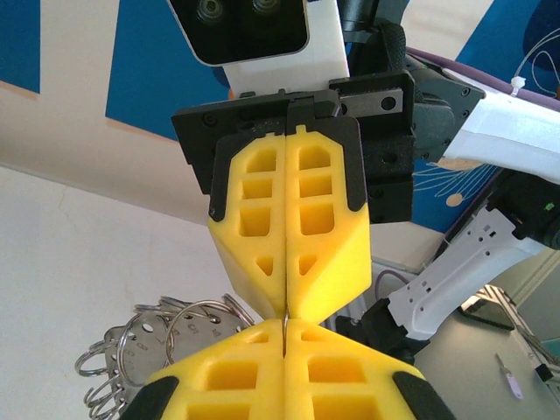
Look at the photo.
Q1. i need the depth for the surface at 272,111
A1. 13.9cm

Q2. What's the distance to the surface at 5,323 from the camera position?
A2. 41.9cm

Q3. Tell me the distance from the viewpoint to the surface at 514,360.
A3. 74.2cm

